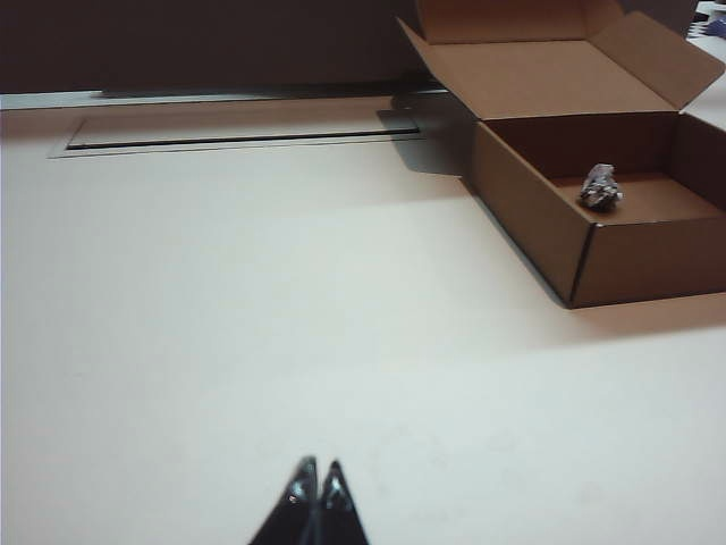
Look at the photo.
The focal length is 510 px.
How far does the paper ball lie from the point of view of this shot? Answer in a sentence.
The paper ball sits about 44.0cm away.
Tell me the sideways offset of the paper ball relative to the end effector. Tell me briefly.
Something like 19.9cm to the right.
